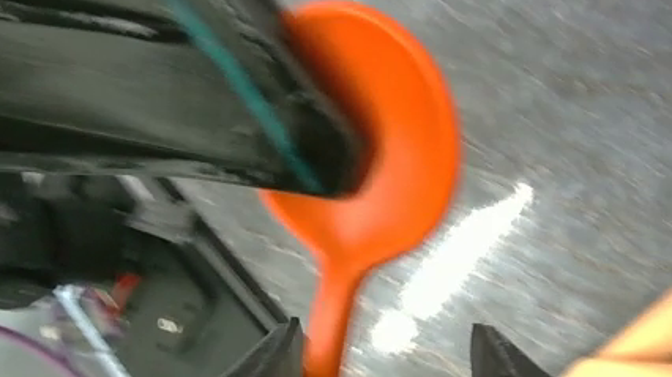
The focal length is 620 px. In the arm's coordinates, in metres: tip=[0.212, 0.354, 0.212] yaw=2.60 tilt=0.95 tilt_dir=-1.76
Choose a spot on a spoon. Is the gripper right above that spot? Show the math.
Spoon: pixel (377, 73)
Going straight down, the gripper lands at: (386, 338)
Gap right in the picture ~ 0.020 m
Gap up in the picture ~ 0.050 m
Picture right, in the arm's axes = (cos(yaw), sin(yaw)) = (cos(2.60), sin(2.60)) = (-0.857, 0.516)
Picture up, in the arm's axes = (-sin(yaw), cos(yaw)) = (-0.516, -0.857)
Move = gap right * picture right + gap up * picture up = 0.020 * (-0.857, 0.516) + 0.050 * (-0.516, -0.857) = (-0.043, -0.033) m
Goal = tip + move = (0.212, 0.354) + (-0.043, -0.033) = (0.169, 0.321) m
Length of the move = sqrt((-0.043)**2 + (-0.033)**2) = 0.054 m
Lined up (within 0.02 m)? 0.054 >= 0.02, so no
